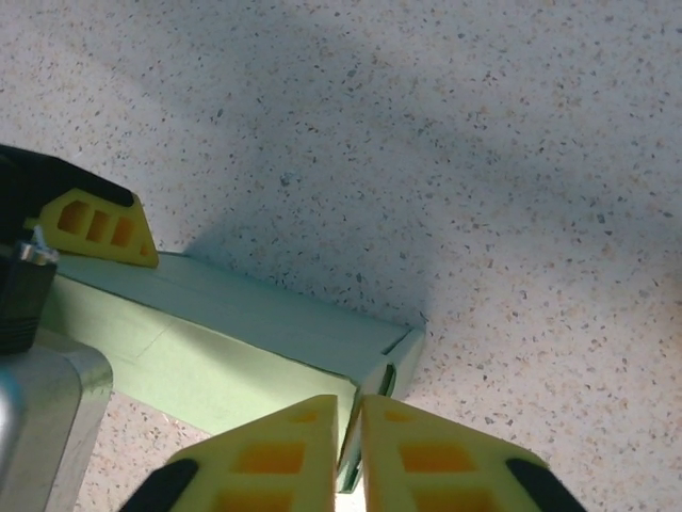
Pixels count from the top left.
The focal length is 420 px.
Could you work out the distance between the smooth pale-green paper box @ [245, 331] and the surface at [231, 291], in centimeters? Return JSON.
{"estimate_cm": 5.8}
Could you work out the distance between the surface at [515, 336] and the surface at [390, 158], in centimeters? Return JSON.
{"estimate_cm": 11.4}
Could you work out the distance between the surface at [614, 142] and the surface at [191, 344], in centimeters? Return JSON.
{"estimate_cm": 21.3}
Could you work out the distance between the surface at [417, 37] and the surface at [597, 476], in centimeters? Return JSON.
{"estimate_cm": 24.2}
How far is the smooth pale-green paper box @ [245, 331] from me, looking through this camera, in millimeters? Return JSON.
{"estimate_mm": 124}
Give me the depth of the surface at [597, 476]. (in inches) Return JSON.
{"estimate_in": 7.6}
